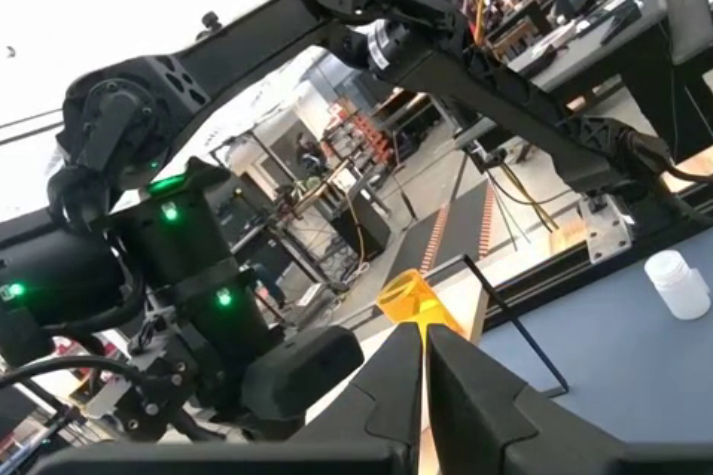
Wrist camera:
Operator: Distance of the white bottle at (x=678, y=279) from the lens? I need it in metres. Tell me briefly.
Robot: In this image, the depth of the white bottle at (x=678, y=279) is roughly 0.423 m.
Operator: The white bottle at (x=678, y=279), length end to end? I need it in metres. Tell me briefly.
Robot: In real life, the white bottle at (x=678, y=279) is about 0.068 m long.
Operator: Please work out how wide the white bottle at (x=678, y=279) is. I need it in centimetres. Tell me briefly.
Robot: Edge to edge, the white bottle at (x=678, y=279) spans 3.7 cm.
